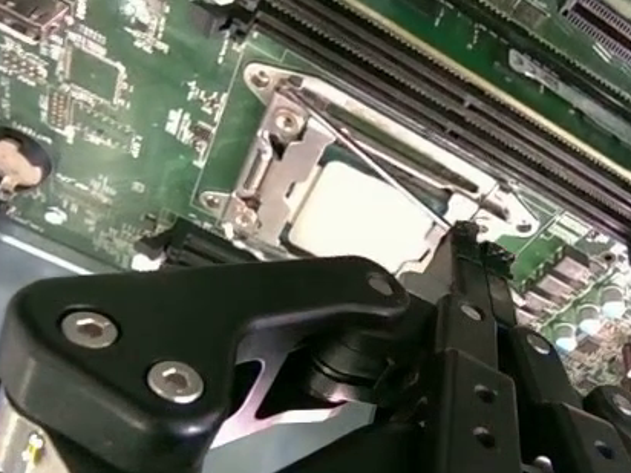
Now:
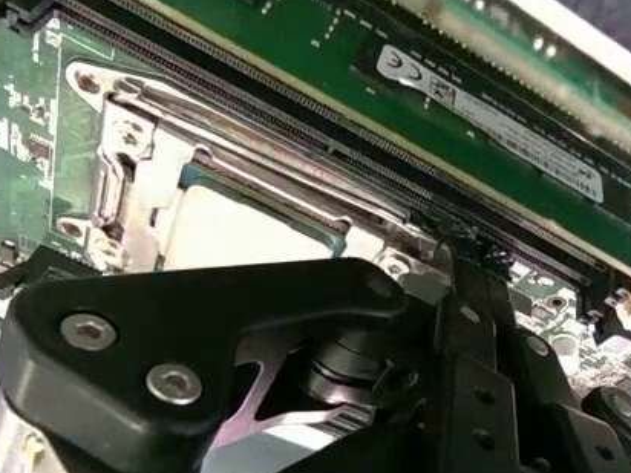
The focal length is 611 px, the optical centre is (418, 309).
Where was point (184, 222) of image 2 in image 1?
[316, 193]
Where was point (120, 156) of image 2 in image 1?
[272, 139]
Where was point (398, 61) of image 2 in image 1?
[520, 60]
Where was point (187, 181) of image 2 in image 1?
[326, 158]
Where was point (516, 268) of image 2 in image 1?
[578, 229]
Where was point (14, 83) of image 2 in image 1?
[197, 80]
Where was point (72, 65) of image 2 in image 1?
[250, 65]
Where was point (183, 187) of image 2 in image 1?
[321, 164]
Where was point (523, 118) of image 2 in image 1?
[600, 102]
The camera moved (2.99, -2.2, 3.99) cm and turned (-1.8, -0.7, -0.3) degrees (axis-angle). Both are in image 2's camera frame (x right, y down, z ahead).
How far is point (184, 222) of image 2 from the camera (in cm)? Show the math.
In image 1: (316, 193)
Lens distortion: small
Corrected for the turn = (316, 193) rotated by (1.8, 0.7, 0.3) degrees = (324, 173)
Parallax in x = 324 - 184 = 140 px
Pixels from centre = 324 - 418 = -94 px
Depth = (focal length * move right - pixels from centre * move ahead) / parallax = (611 * 2.99 - (-94) * 3.99) / 140 = (1826.89 - (-375.06)) / 140 = 2201.95 / 140 = 15.7 cm
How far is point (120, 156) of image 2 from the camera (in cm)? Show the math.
In image 1: (272, 139)
Lens distortion: small
Corrected for the turn = (272, 139) rotated by (1.8, 0.7, 0.3) degrees = (279, 118)
Parallax in x = 279 - 120 = 159 px
Pixels from centre = 279 - 418 = -139 px
Depth = (focal length * move right - pixels from centre * move ahead) / parallax = (611 * 2.99 - (-139) * 3.99) / 159 = (1826.89 - (-554.61)) / 159 = 2381.5 / 159 = 15.0 cm
